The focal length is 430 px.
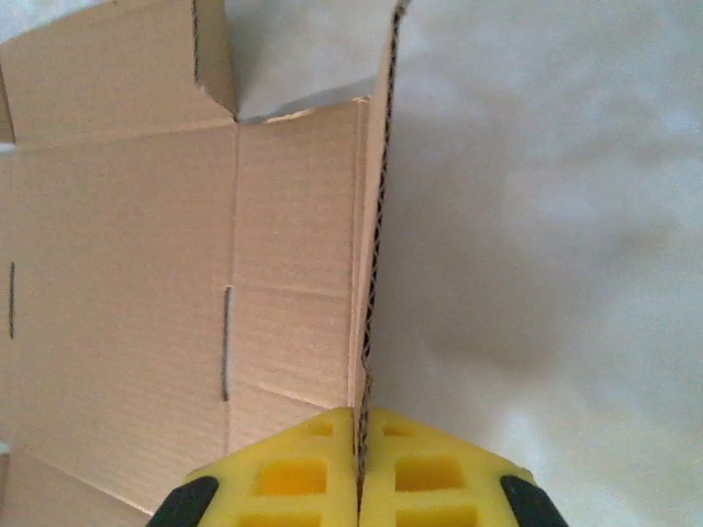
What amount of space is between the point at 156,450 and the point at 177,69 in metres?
0.143

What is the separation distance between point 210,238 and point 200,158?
2.9 centimetres

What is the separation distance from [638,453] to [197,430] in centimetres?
13.5

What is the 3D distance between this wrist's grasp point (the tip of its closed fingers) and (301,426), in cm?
1.7

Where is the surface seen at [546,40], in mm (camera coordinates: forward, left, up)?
(102, -46, 54)

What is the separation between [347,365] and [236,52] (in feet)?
0.363

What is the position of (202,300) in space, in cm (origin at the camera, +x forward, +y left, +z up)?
(15.3, 5.3, -1.1)

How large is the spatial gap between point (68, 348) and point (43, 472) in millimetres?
65

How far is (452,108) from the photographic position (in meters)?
0.113

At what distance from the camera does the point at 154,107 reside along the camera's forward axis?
16.2 cm

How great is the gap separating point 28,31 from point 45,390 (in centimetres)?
16.5

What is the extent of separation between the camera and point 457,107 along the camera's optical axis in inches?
4.41

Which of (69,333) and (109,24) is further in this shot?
(69,333)

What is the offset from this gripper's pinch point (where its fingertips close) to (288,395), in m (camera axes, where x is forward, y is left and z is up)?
(0.043, 0.021, -0.005)

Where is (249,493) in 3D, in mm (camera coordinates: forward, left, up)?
(60, 14, -32)

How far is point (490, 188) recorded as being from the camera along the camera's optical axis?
0.356ft

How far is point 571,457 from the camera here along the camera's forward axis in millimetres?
101

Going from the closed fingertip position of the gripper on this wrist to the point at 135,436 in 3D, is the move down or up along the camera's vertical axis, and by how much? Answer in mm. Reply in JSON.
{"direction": "down", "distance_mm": 32}

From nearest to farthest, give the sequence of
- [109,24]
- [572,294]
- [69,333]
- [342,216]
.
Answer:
[572,294]
[342,216]
[109,24]
[69,333]

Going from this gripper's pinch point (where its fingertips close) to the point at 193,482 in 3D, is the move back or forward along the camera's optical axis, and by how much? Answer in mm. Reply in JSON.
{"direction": "back", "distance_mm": 31}

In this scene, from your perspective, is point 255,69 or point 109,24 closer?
point 255,69

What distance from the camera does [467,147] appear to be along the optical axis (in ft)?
0.364

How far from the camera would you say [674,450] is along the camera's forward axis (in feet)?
0.300

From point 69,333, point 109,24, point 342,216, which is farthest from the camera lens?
point 69,333

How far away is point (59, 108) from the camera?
188mm

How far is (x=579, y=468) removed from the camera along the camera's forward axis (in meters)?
0.100

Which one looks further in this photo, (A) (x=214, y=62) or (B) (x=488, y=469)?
(A) (x=214, y=62)
